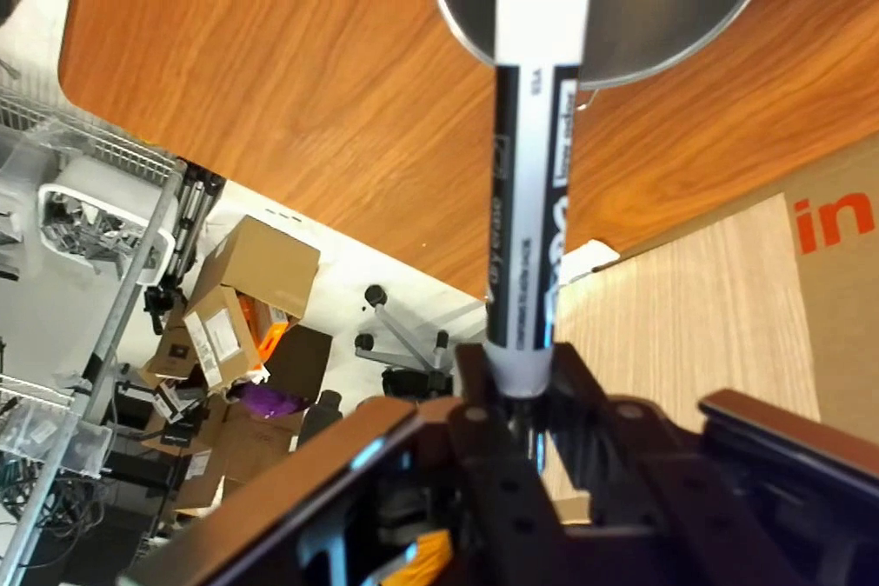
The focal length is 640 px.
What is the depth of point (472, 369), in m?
0.15
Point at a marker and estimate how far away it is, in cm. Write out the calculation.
Position in the image: (515, 333)
Edge pixels: (492, 197), (566, 199)
Apparent size = sqrt((566 - 492)**2 + (199 - 197)**2) = 74 px
Physical size ~ 1.5 cm
Distance from the camera = focal length * physical size / apparent size = 640 * 1.5 / 74 = 13.0 cm
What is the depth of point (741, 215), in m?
0.36
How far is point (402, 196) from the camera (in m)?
0.41
